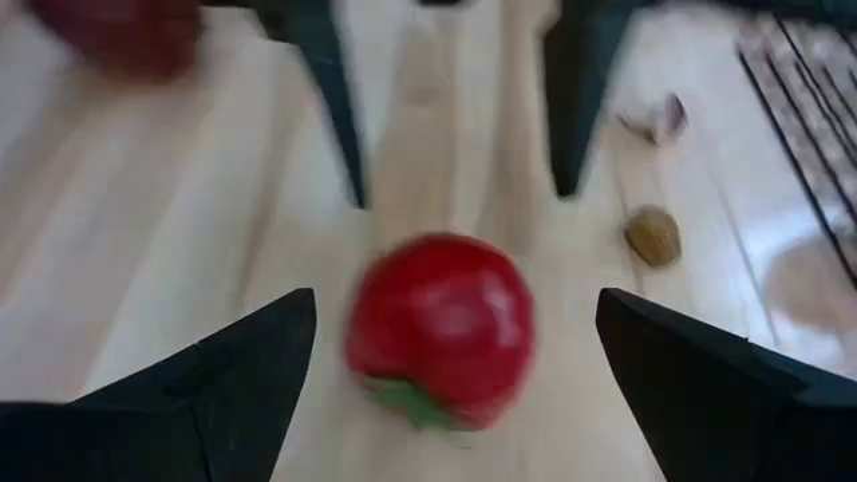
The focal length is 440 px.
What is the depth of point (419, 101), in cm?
26.2
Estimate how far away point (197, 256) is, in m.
0.191
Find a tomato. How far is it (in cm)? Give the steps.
Pixel: (442, 330)
Edge pixels: (352, 307), (532, 355)
Apparent size = sqrt((532 - 352)^2 + (355 - 307)^2) = 186 px
Actual size: about 5.7 cm
Depth = focal length * actual size / apparent size = 440 * 5.7 / 186 = 13.5 cm
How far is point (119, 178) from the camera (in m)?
0.203
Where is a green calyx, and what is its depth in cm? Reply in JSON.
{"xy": [399, 395], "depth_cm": 13.4}
